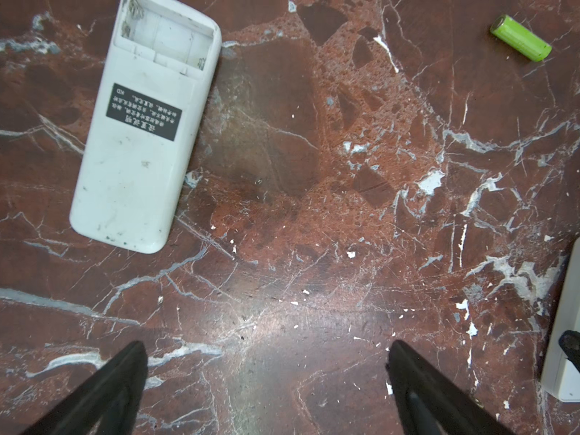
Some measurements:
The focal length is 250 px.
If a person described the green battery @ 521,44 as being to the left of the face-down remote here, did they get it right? no
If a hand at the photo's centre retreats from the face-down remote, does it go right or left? right
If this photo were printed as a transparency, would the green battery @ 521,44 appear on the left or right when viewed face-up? right
